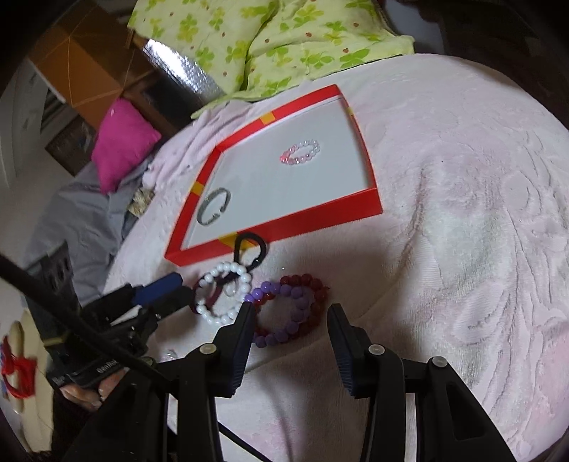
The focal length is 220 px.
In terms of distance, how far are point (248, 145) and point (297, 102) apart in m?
0.116

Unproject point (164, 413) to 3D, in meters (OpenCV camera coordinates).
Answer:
(-0.042, 0.056, 0.050)

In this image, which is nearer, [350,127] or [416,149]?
[416,149]

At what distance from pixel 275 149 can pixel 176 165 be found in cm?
45.5

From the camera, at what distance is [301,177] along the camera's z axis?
0.749ft

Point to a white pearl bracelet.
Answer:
(222,296)

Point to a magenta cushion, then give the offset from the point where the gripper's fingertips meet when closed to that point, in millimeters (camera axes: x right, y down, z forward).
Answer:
[122,141], offset (-681, -482, 490)

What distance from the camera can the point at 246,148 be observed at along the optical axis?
35.2 cm

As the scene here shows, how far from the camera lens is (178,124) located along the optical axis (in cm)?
84.2

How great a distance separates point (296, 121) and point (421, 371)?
0.359m

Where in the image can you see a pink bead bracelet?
(301, 152)

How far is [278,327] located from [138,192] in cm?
78.3

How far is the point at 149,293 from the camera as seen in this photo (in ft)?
0.612

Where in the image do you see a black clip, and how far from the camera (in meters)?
(248, 252), 0.217 meters

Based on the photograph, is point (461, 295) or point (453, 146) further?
point (453, 146)

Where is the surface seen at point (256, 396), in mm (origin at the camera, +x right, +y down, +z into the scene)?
(-24, 111, 138)

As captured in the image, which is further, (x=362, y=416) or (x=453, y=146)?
(x=453, y=146)

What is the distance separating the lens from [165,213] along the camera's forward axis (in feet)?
1.421

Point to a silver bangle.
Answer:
(213, 206)

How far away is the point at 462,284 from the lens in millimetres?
105

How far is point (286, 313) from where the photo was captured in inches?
6.39

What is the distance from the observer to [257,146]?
32.9 cm

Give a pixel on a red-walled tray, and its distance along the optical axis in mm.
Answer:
(320, 216), 170 mm
